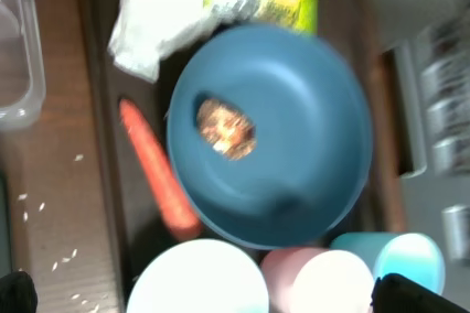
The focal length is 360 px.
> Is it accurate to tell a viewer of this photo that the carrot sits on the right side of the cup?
No
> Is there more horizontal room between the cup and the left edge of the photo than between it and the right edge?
Yes
